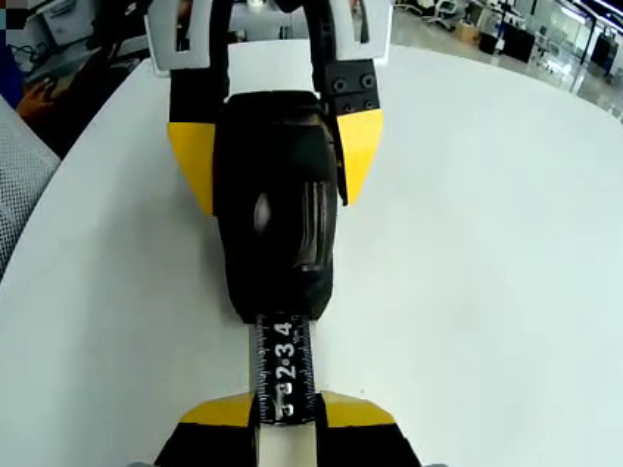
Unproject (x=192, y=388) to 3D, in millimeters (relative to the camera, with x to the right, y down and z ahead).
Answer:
(-52, 69, 120)

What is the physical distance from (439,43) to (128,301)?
4104mm

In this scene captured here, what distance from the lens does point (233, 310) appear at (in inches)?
5.80

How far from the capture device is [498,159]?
251 millimetres

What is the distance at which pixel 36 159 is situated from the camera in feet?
0.666

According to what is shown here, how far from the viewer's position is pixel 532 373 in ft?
0.427

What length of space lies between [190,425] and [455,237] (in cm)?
17.8

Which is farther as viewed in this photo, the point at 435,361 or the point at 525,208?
the point at 525,208

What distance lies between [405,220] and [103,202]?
8.26 inches

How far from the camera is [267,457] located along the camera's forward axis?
105 millimetres

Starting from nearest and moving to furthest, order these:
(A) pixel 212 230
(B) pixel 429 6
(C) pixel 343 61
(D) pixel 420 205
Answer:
(C) pixel 343 61 → (A) pixel 212 230 → (D) pixel 420 205 → (B) pixel 429 6

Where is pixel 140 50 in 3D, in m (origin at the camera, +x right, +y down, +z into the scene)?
(-0.511, -0.583, 0.745)

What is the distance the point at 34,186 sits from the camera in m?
0.201

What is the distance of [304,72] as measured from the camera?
33.3cm

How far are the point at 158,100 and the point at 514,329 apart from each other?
1.221 ft

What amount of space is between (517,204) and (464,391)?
163 mm

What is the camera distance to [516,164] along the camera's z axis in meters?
0.251

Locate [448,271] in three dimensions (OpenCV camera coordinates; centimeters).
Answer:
(8.0, 2.1, 17.0)

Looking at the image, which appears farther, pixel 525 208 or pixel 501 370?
pixel 525 208

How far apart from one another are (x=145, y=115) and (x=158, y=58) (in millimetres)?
206

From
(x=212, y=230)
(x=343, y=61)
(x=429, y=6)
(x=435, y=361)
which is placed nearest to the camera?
(x=343, y=61)

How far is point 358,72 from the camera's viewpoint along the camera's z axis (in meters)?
0.118

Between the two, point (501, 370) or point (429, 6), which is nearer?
point (501, 370)
